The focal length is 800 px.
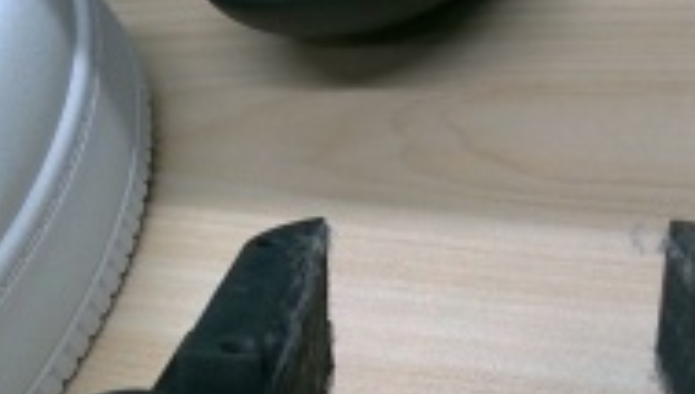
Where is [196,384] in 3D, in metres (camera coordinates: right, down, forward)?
(-0.013, 0.017, 0.072)

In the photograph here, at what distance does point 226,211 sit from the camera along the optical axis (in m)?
0.19

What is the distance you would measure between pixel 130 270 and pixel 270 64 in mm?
74

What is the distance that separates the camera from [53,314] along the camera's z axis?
0.533 feet

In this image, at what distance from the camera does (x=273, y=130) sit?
20.7 cm

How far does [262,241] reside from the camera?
0.323ft

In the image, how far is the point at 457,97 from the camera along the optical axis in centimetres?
19.7

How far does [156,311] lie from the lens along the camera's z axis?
17.4cm

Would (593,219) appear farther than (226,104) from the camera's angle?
No

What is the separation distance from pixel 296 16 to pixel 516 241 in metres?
0.07

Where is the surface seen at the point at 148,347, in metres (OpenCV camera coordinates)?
(-0.040, 0.031, 0.167)

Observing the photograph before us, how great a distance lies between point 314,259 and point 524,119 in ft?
0.34

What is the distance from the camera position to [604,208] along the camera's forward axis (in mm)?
160

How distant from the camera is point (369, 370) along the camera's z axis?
149mm

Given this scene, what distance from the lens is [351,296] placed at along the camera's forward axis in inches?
6.39

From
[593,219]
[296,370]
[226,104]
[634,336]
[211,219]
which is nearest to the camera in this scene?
[296,370]

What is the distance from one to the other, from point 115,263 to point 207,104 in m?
0.06

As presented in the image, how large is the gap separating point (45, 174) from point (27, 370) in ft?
0.13

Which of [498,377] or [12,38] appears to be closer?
[498,377]

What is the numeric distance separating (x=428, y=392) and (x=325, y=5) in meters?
0.09

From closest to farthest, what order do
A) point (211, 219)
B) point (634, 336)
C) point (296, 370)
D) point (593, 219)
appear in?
point (296, 370)
point (634, 336)
point (593, 219)
point (211, 219)

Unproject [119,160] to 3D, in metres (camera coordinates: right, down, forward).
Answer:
(-0.052, -0.008, 0.189)

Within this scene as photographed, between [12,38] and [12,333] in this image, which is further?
[12,38]
